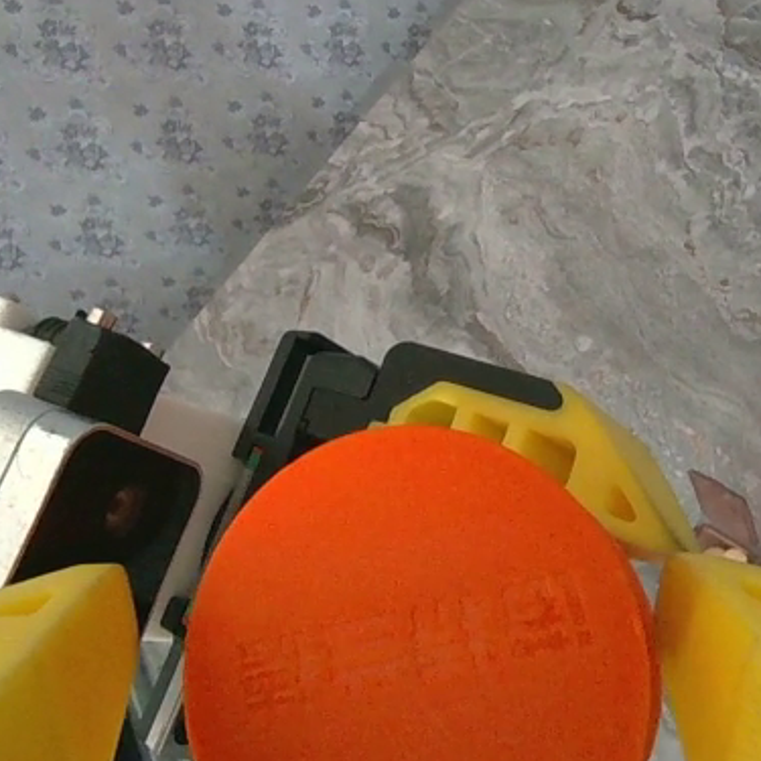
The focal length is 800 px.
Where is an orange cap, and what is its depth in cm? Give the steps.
Position in the image: (417, 615)
Endpoints: (193, 604), (648, 604)
Size in the image = 648 - 193 = 455 px
Real size: about 4.8 cm
Distance from the camera = focal length * real size / size in the image = 800 * 4.8 / 455 = 8.4 cm
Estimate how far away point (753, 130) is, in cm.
47.1
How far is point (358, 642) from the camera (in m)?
0.081
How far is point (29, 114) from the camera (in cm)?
66.2
